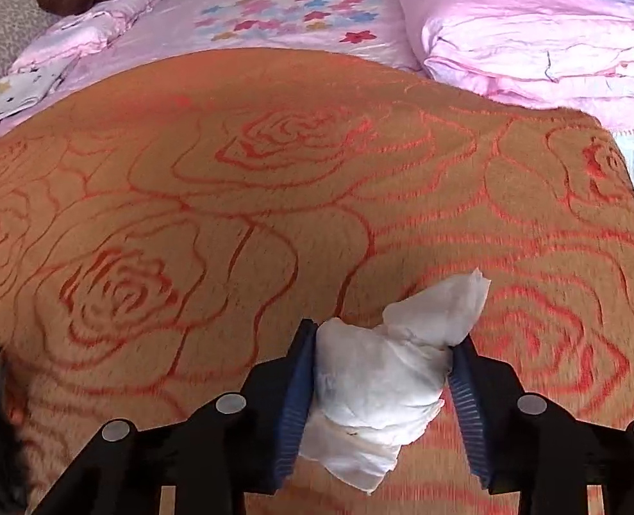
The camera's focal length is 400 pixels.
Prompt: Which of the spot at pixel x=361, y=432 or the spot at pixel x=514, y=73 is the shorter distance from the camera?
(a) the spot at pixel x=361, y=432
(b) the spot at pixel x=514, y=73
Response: a

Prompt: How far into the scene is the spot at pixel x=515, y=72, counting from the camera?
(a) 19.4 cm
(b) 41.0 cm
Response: b

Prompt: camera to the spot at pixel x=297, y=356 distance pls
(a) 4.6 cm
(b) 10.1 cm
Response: b

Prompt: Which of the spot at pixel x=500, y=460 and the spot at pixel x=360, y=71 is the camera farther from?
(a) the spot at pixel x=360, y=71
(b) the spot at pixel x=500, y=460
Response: a

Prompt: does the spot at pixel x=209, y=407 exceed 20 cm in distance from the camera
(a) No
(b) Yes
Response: a

